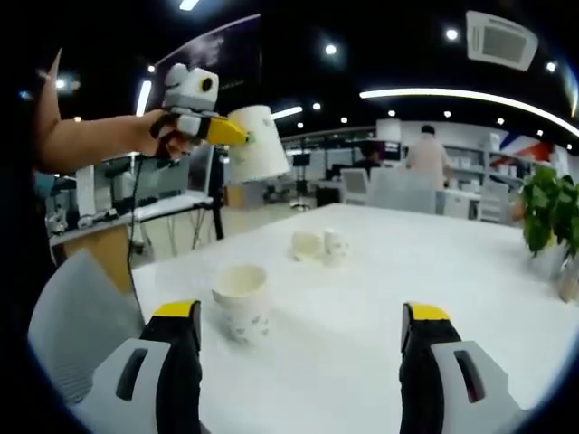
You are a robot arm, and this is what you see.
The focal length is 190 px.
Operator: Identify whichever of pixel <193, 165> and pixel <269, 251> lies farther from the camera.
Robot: For pixel <193, 165> versus pixel <269, 251>, the deeper object is pixel <193, 165>.
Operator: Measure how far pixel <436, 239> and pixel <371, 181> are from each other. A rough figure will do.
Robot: Pixel <371, 181> lies at a distance from pixel <436, 239> of about 691 mm.
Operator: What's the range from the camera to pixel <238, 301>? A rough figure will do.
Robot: The z-distance from the camera to pixel <238, 301> is 186 mm.
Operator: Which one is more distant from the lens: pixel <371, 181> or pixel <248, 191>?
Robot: Looking at pixel <371, 181> and pixel <248, 191>, the one further back is pixel <248, 191>.
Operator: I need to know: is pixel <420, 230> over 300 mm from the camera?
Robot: Yep
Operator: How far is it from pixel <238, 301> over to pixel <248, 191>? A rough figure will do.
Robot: The distance separating pixel <238, 301> and pixel <248, 191> is roughly 5590 mm.
